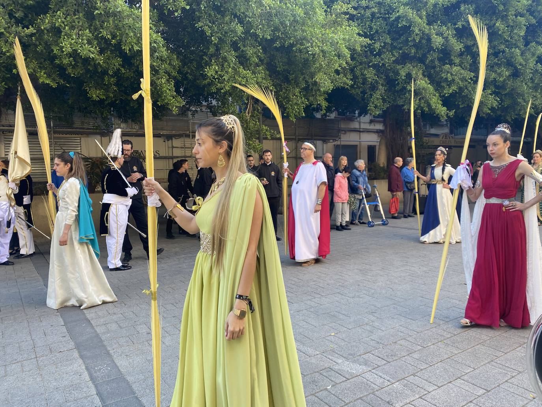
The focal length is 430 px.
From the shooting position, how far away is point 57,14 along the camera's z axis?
6723 mm

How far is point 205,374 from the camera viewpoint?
2223mm

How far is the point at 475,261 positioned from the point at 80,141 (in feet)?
40.0

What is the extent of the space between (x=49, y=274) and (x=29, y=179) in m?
4.23

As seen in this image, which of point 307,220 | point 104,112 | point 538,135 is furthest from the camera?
point 538,135

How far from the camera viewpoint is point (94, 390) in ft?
10.6

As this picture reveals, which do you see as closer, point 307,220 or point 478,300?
point 478,300

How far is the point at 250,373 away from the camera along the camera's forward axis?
2123 mm

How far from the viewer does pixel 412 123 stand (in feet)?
18.5

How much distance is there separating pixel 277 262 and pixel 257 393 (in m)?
0.64

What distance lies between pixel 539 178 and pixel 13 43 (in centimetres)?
723

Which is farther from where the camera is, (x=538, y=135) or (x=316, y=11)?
(x=538, y=135)

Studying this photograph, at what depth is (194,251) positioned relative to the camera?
28.9 ft

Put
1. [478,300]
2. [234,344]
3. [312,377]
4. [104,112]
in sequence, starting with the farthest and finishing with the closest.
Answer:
[104,112] > [478,300] > [312,377] > [234,344]

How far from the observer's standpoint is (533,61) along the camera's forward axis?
14.7 m

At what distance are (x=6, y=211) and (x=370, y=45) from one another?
1097cm

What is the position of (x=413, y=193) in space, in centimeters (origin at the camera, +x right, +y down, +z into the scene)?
(456, -31, 1387)

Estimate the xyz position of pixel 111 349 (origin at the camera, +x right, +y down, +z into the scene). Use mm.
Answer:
(-1450, 1323, 3941)

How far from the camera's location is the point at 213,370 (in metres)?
2.18

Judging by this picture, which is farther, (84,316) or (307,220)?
(307,220)

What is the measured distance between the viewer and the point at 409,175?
13.3 meters

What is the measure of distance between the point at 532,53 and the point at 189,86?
1220 centimetres

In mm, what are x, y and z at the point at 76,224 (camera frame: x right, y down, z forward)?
(-2373, 255, 5312)
